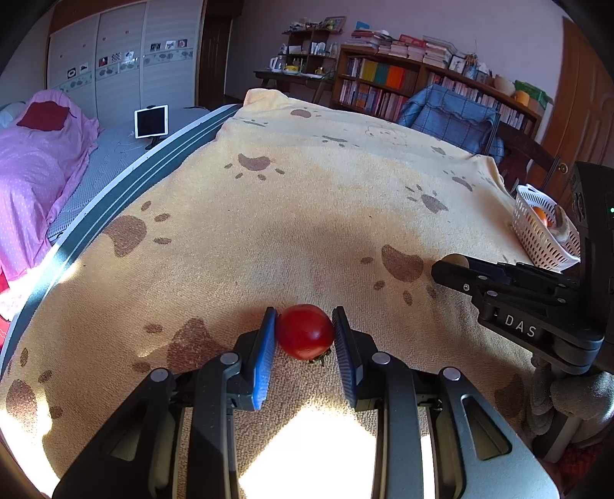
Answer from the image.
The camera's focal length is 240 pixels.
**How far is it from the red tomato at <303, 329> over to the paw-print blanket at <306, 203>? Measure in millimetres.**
147

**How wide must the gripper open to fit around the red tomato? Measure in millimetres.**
27

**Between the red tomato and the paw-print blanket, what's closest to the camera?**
red tomato

